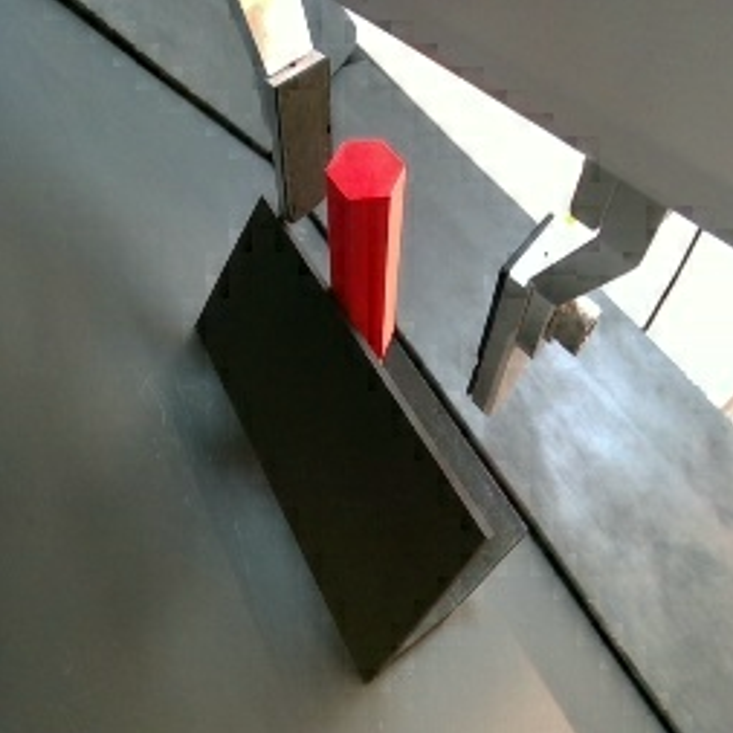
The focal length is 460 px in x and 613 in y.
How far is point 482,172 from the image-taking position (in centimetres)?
50.4

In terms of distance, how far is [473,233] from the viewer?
0.461 meters

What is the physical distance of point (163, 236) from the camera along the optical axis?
0.687 ft

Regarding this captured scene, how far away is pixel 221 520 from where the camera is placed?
12.6 centimetres

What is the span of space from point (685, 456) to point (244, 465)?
36.0cm

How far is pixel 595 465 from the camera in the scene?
0.349m

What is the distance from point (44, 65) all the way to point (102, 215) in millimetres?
109

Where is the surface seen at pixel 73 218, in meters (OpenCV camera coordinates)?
(-0.109, -0.041, 0.165)

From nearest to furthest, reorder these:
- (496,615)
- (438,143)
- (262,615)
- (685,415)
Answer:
(262,615) < (496,615) < (685,415) < (438,143)

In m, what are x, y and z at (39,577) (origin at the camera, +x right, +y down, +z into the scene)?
(-0.062, 0.030, 0.084)

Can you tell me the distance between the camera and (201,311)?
17.9 centimetres

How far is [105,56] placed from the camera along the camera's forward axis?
320mm

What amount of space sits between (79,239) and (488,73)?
0.497 ft

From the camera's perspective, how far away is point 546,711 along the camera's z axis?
188 mm

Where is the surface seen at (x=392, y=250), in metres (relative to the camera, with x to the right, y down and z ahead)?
(0.008, -0.026, 0.139)

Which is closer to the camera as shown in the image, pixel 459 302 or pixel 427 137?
pixel 459 302

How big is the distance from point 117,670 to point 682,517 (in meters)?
0.377

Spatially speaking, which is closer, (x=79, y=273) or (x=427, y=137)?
(x=79, y=273)

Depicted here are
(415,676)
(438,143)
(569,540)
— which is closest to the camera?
(415,676)

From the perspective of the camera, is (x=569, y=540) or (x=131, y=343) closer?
(x=131, y=343)

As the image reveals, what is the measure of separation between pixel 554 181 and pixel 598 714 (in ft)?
1.859

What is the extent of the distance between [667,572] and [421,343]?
218mm

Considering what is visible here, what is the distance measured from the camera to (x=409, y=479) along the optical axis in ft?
0.413
